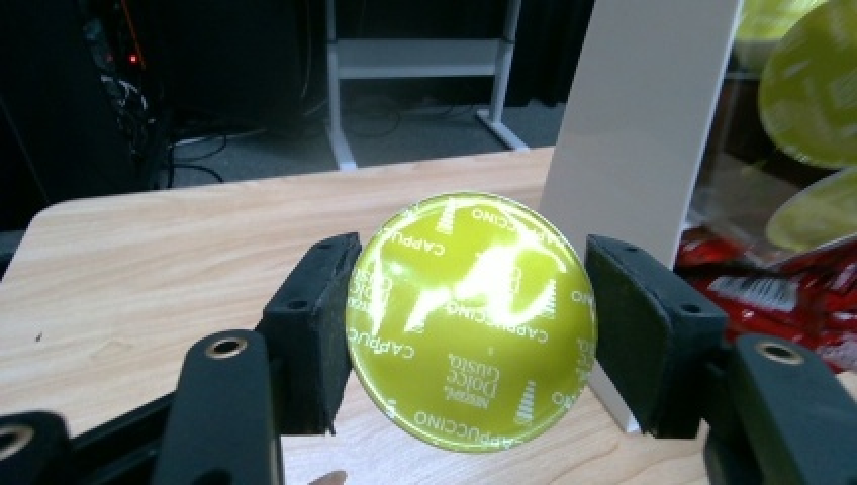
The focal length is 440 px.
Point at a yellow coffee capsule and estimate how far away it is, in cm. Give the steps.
Location: (471, 328)
Edges: (470, 192), (470, 449)
Size in the image = 449 - 192 = 257 px
Actual size ≈ 5.0 cm
Depth = focal length × actual size / size in the image = 440 × 5.0 / 257 = 8.6 cm
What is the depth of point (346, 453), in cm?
23.3
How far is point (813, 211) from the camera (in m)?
0.156
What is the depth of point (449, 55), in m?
1.669
